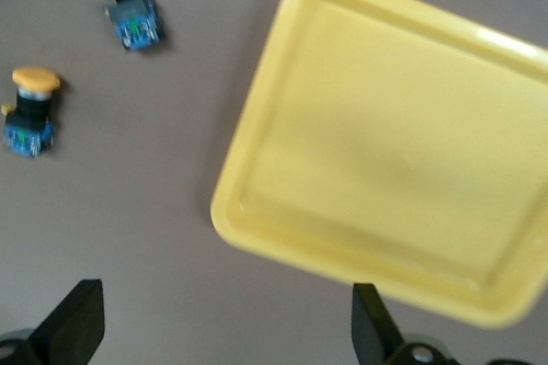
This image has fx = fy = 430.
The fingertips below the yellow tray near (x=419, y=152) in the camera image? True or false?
True
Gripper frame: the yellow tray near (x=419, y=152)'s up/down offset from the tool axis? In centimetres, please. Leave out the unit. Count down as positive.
-1.8
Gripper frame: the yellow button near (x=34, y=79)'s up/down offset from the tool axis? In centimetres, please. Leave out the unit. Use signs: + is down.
-8.7
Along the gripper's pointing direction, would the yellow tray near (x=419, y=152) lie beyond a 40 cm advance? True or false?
False
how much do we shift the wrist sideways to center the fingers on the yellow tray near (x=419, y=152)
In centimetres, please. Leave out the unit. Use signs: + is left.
-16.6
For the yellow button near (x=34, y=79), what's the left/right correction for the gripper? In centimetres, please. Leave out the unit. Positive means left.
19.2
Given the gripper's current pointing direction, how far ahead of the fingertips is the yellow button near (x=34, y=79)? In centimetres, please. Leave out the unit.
23.2
